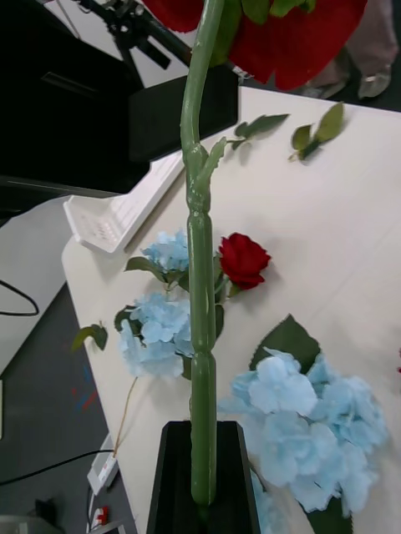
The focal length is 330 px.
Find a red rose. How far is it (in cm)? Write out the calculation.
Location: (244, 262)
Endpoints: (221, 245), (259, 273)
Apparent size = sqrt((259 - 221)^2 + (273 - 245)^2) = 47 px
Real size: about 7.3 cm
Depth = focal length * real size / apparent size = 330 * 7.3 / 47 = 51.3 cm
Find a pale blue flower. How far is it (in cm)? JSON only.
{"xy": [269, 518], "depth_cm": 34.5}
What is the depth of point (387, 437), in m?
0.333
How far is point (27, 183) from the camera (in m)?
0.134
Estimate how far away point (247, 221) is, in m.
0.592
